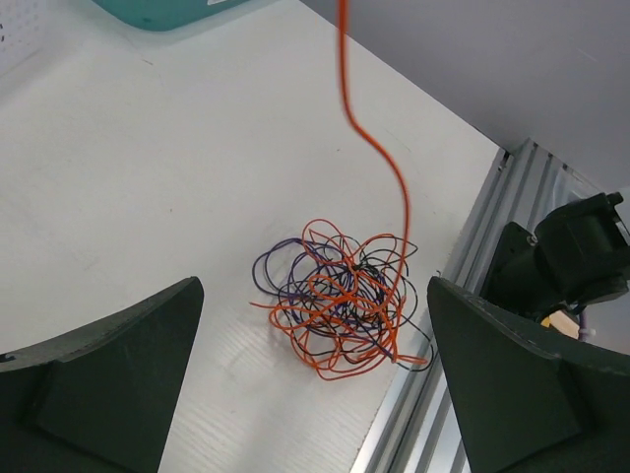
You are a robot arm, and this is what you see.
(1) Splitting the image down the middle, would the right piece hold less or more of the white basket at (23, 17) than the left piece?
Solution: less
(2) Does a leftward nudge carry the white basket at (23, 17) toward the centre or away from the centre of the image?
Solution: away from the centre
